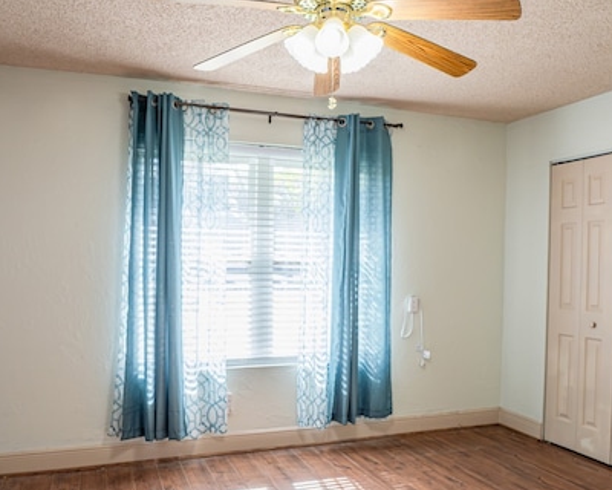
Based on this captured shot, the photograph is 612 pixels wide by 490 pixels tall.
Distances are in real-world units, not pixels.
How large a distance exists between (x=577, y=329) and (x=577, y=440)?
78 cm

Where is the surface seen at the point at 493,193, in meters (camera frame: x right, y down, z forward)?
(1.57, -0.43, 5.07)

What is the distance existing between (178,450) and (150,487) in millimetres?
534

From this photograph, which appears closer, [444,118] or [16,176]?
[16,176]

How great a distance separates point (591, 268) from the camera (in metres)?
4.16

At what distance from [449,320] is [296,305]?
1.32 m

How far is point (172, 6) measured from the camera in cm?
297

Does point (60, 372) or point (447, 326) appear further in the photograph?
point (447, 326)

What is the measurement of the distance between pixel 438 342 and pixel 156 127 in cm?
263

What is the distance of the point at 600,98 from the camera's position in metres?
4.09

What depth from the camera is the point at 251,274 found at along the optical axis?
4374mm

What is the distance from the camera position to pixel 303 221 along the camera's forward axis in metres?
4.42

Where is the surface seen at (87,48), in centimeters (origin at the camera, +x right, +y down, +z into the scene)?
(-119, -108, 362)

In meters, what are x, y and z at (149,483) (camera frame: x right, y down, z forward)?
(-0.93, 1.42, 3.72)

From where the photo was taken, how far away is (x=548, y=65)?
352 centimetres

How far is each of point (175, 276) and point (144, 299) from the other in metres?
0.24

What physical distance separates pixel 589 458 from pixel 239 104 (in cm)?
344

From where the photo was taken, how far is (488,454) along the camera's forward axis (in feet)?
13.8

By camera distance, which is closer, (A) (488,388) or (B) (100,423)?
(B) (100,423)

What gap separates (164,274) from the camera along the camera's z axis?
13.3ft

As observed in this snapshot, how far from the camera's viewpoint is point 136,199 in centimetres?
407
